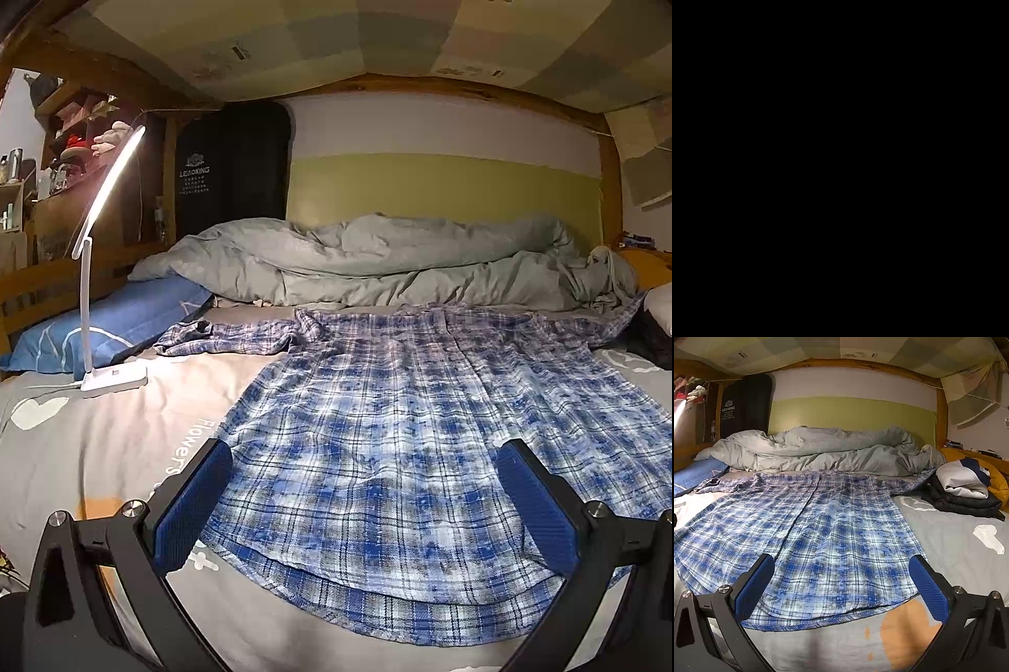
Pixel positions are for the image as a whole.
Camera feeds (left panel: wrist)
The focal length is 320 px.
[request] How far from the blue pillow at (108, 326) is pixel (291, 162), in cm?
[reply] 97.9 cm.
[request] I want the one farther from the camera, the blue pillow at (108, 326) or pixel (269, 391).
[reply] The blue pillow at (108, 326).
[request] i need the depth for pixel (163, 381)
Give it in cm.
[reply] 46.6 cm.
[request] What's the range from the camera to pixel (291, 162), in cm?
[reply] 116.8 cm.
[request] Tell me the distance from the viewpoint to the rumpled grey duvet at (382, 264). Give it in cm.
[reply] 86.4 cm.
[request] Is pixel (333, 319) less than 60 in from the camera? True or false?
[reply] True.
